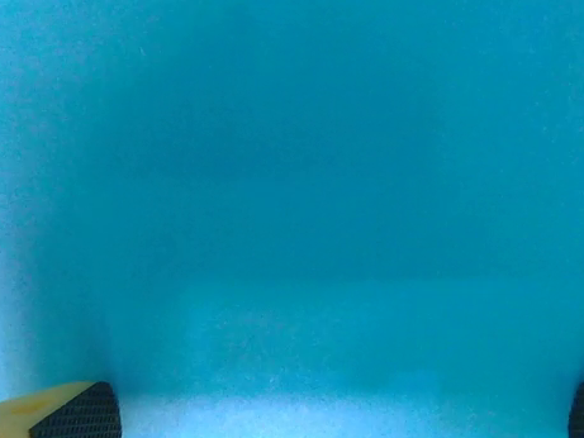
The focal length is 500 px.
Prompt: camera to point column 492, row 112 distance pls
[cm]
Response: 7.8 cm

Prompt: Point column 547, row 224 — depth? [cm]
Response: 8.1 cm

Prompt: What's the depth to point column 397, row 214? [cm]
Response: 8.4 cm

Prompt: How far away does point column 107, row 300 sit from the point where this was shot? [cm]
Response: 9.3 cm

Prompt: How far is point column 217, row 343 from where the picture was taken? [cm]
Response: 9.3 cm

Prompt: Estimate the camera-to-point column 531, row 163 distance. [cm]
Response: 8.0 cm

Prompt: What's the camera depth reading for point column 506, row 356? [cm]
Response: 8.7 cm

